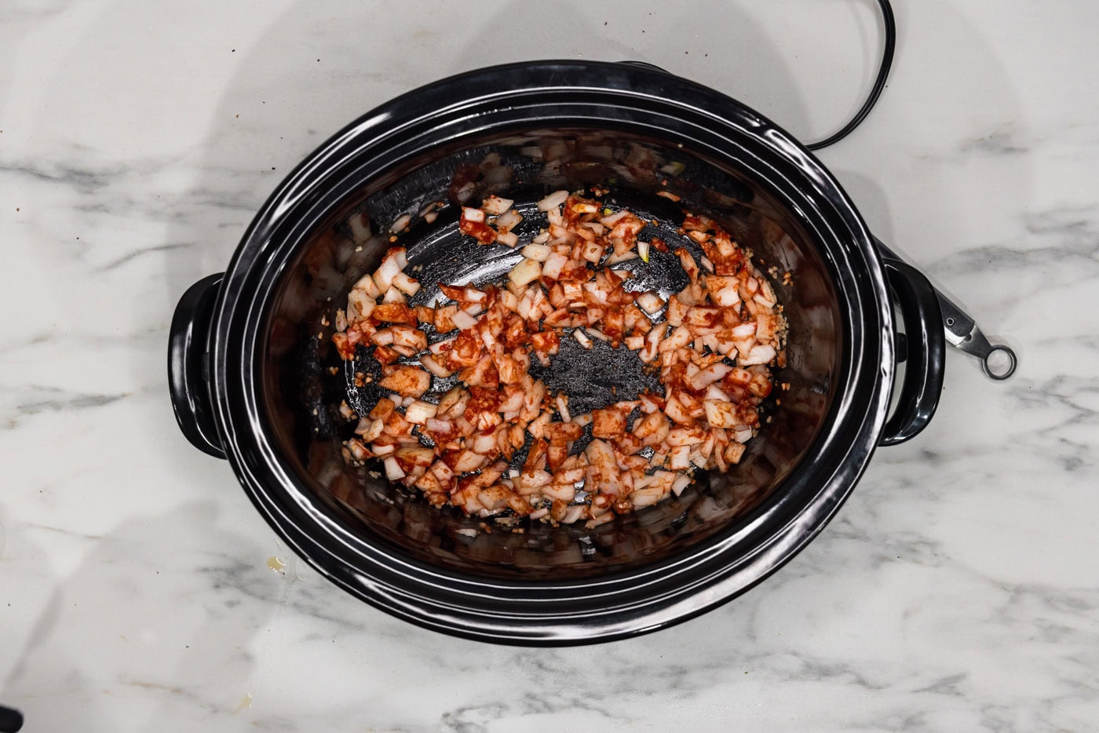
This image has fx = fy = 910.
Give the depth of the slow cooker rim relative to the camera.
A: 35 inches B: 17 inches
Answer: B
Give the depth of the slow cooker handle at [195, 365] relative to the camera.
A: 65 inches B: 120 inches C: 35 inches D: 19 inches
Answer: D
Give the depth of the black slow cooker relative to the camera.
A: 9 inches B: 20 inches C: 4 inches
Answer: B
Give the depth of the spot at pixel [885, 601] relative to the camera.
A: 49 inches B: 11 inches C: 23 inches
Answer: C
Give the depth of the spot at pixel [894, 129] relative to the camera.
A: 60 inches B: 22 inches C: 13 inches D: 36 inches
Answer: B
